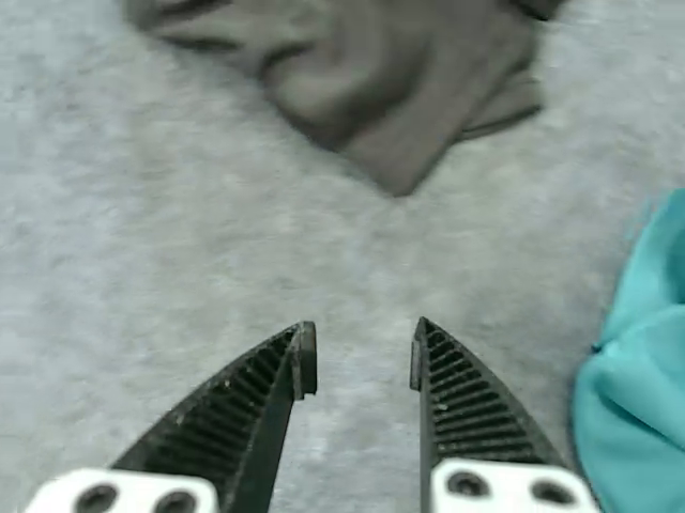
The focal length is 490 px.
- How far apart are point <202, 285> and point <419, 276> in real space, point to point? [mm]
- Somewhere around 94 mm.
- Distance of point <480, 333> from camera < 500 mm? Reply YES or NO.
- YES
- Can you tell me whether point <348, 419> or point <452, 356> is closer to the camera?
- That's point <452, 356>.
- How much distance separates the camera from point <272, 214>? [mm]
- The camera is 213 mm from point <272, 214>.
